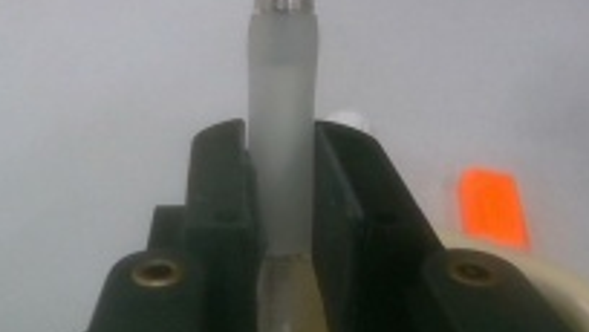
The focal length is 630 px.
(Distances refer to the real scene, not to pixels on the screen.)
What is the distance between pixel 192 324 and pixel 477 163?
27.0 cm

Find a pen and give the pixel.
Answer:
(281, 105)

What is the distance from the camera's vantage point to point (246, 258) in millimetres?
76

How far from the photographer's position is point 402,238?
7.7 cm

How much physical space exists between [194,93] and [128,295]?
9.97 inches

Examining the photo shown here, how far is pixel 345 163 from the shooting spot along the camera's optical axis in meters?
0.089

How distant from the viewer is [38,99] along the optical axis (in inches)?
11.32

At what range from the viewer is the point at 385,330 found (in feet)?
0.260

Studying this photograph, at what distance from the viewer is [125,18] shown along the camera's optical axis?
34.5 cm

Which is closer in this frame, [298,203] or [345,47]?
[298,203]

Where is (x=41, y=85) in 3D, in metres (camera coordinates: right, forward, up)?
(-0.125, 0.295, 0.040)

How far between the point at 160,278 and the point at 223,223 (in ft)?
0.036

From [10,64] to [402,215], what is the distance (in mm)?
277

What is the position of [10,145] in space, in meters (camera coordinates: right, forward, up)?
(-0.126, 0.265, 0.009)

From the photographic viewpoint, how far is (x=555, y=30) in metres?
0.416

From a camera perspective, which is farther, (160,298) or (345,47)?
(345,47)

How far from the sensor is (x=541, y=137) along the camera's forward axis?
337 mm

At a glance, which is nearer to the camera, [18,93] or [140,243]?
[140,243]
